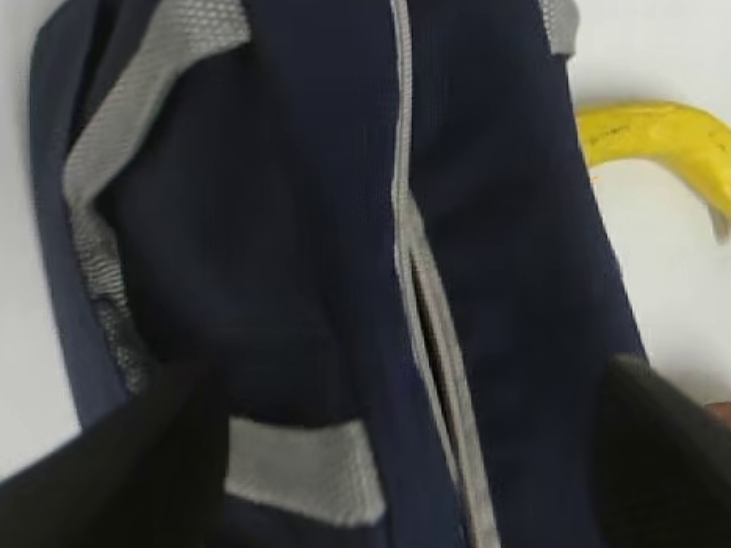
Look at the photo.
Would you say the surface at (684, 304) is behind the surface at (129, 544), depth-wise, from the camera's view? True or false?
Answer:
True.
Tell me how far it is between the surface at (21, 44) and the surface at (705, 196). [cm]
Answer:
Around 37.6 cm, point to point.
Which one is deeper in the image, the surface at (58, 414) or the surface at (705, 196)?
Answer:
Farther: the surface at (705, 196)
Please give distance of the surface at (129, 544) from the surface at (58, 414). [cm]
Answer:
Best guess: 28.8 cm.
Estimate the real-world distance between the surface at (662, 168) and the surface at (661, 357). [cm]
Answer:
Looks like 11.4 cm.
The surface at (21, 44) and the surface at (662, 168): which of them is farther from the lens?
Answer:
The surface at (662, 168).
